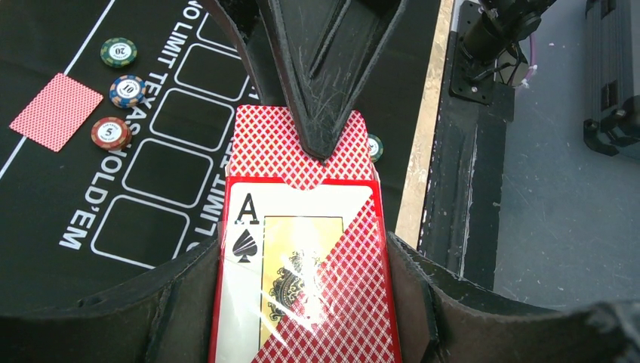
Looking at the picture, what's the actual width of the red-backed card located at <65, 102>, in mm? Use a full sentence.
Edge to edge, the red-backed card located at <65, 102> spans 90 mm.
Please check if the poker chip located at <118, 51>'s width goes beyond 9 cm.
No.
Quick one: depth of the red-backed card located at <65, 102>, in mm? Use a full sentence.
The camera is separated from the red-backed card located at <65, 102> by 404 mm.
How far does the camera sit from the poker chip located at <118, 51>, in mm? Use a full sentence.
The poker chip located at <118, 51> appears at a camera distance of 422 mm.
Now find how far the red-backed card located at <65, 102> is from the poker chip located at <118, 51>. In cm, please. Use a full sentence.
In the real scene, the poker chip located at <118, 51> and the red-backed card located at <65, 102> are separated by 9.3 cm, point to point.
